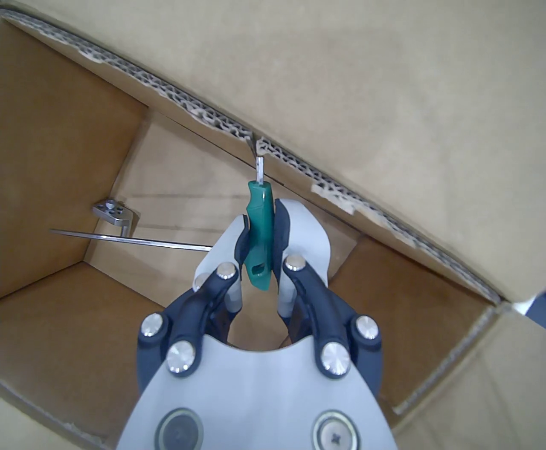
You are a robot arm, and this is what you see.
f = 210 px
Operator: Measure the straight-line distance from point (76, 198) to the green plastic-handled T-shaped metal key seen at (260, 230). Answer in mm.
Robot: 211 mm
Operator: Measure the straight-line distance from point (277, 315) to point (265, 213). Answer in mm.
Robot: 201 mm
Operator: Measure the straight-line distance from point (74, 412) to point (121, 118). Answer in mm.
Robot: 257 mm
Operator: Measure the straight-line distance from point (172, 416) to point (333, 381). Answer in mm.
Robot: 42 mm
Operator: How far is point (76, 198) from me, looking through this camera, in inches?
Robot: 8.0 in
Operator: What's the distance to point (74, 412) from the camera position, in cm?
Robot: 13.3 cm
